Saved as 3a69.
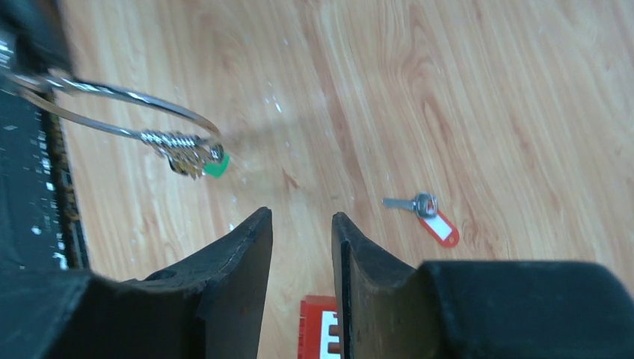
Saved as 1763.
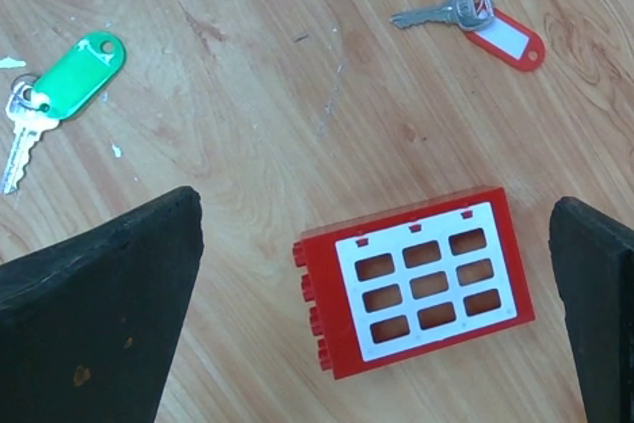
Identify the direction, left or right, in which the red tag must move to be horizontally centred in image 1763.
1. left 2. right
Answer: 1
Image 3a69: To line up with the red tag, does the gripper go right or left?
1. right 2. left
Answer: 1
